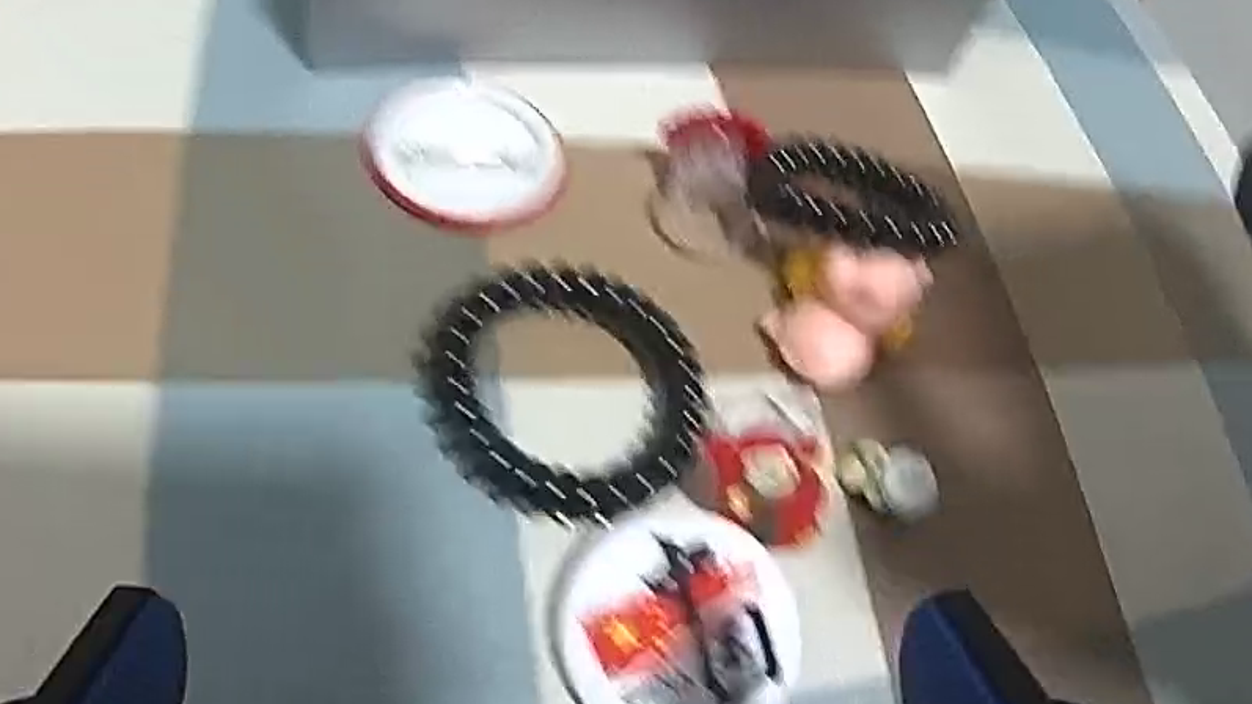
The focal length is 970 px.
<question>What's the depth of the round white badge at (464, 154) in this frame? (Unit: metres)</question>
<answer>0.205 m</answer>
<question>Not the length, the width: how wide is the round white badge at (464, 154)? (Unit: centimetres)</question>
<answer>4.3 cm</answer>
